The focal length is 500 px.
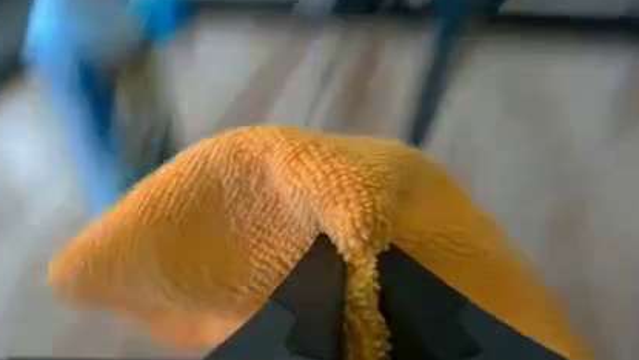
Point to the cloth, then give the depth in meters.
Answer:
(347, 225), 0.094 meters

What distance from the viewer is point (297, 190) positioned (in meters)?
0.105

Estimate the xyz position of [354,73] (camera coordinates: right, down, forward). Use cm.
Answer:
(4.1, -12.6, 58.7)

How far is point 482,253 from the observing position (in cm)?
11.4

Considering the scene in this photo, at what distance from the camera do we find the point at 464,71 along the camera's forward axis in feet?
1.931

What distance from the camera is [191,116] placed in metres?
0.512

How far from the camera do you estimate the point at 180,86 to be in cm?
56.8

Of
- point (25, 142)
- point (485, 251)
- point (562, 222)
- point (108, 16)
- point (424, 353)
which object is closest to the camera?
point (424, 353)

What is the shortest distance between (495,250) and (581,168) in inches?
14.65

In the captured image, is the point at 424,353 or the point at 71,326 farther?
the point at 71,326

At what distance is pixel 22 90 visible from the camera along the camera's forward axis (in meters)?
0.569

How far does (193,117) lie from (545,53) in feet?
1.452

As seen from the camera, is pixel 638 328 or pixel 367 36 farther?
pixel 367 36

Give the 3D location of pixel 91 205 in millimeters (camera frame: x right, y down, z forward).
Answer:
(-186, 21, 400)

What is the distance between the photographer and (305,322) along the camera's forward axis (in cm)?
6.8

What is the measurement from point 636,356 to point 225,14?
65.8 cm

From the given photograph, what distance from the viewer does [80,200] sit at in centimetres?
40.5

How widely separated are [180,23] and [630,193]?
60.4 cm
